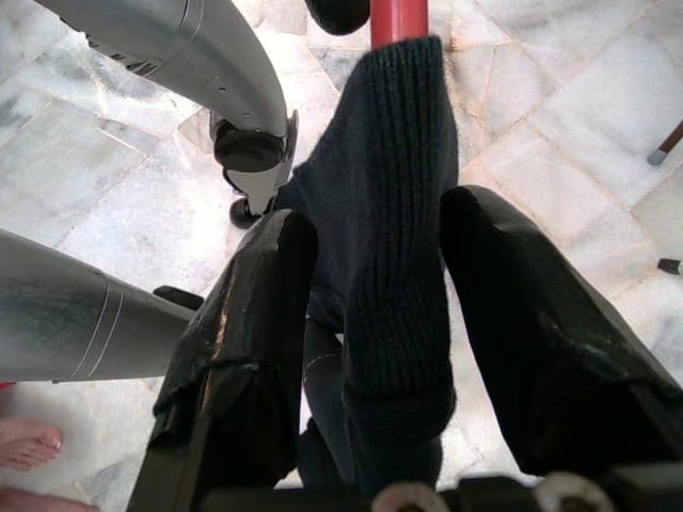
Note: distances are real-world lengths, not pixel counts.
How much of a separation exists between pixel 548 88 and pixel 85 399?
1075mm

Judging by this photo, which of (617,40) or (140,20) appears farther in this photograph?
(617,40)

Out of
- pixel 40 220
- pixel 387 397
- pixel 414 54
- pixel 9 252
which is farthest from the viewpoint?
pixel 40 220

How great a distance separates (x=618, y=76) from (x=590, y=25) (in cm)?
12.4

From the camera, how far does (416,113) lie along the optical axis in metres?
0.065

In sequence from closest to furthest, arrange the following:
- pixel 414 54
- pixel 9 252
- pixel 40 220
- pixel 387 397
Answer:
pixel 414 54 < pixel 387 397 < pixel 9 252 < pixel 40 220

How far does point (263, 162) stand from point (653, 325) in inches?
30.57

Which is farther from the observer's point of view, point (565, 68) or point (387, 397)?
point (565, 68)

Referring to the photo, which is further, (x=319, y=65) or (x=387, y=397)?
(x=319, y=65)

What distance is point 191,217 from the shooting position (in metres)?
0.824

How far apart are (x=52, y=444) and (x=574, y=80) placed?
117.4 cm

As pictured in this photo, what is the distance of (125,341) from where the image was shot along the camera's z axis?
0.310 meters

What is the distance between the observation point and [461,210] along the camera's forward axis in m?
0.089

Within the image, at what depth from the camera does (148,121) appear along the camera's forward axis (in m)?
0.859

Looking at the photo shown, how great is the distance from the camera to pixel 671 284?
2.637 feet

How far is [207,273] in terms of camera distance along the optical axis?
80.6cm

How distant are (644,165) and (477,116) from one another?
34.1 cm

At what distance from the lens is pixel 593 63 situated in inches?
34.28

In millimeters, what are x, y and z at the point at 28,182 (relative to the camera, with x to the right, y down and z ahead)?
(-619, -138, 844)

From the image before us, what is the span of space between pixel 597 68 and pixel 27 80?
1171 mm

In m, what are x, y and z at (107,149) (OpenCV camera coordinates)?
(-0.466, -0.205, 0.852)

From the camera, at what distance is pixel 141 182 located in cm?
83.8

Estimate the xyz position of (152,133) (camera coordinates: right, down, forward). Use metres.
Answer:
(-0.378, -0.238, 0.855)
